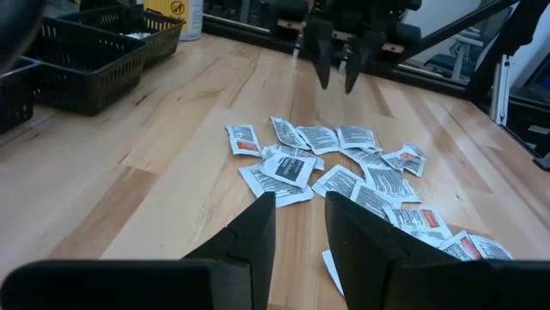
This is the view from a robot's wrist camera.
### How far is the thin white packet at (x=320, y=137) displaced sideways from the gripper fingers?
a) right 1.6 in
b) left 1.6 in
a) right 1.6 in

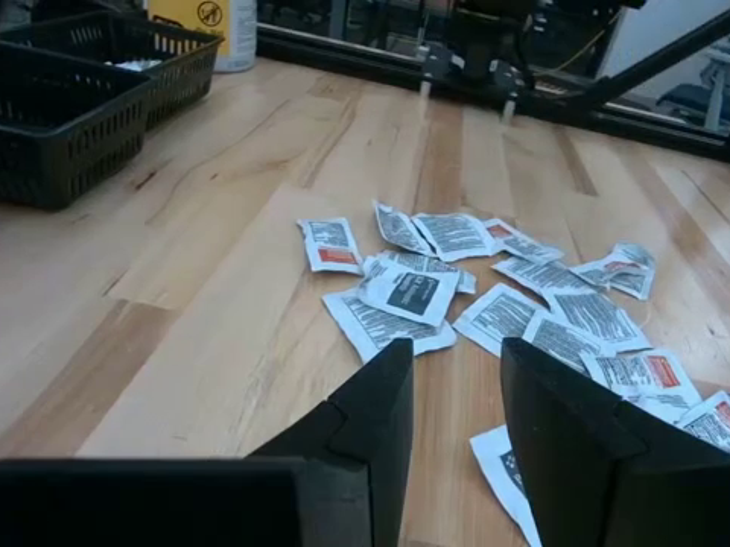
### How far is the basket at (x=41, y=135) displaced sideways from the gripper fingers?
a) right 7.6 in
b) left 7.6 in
b) left 7.6 in

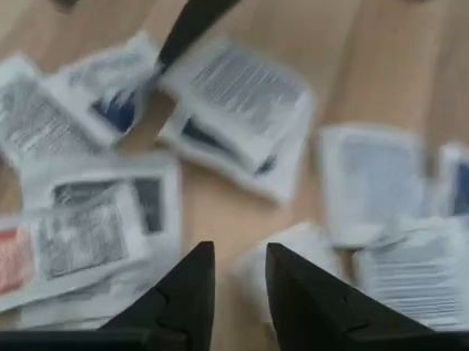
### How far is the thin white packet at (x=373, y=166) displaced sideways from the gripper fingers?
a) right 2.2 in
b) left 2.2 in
a) right 2.2 in

